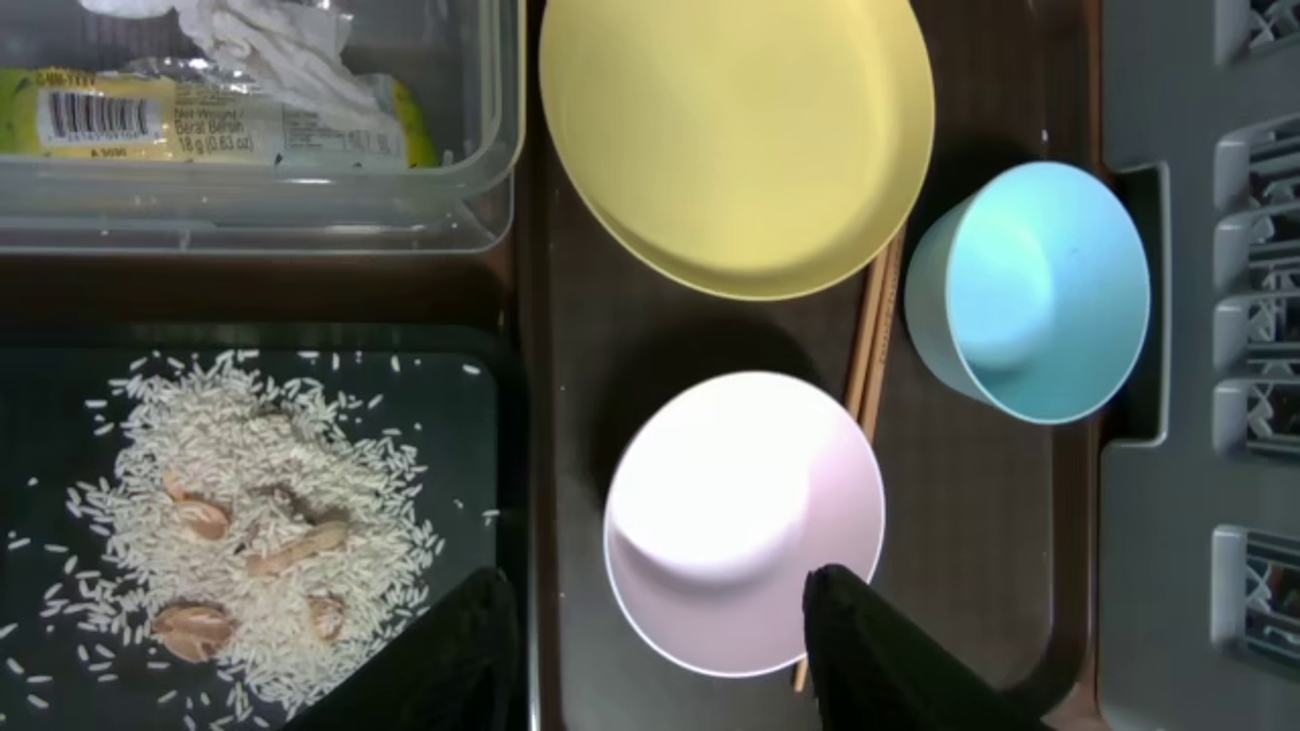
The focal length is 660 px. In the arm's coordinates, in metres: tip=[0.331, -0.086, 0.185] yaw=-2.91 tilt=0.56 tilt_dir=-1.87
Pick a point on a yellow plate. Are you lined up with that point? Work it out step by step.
Yellow plate: at (742, 108)
Going straight down, the gripper lands at: (514, 453)
Error right in the image ≈ 0.100 m
Error up in the image ≈ 0.157 m
Image right, in the arm's axes = (cos(yaw), sin(yaw)) = (cos(-2.91), sin(-2.91)) = (-0.973, -0.230)
Image up, in the arm's axes = (-sin(yaw), cos(yaw)) = (0.230, -0.973)
Move = error right · image right + error up · image up = 0.100 · (-0.973, -0.230) + 0.157 · (0.230, -0.973) = (-0.061, -0.176) m
New position = tip + move = (0.331, -0.086) + (-0.061, -0.176) = (0.270, -0.262) m
Length of the move = √((-0.061)² + (-0.176)²) = 0.186 m
Lined up (within 0.02 m)? 0.186 ≥ 0.02, so no
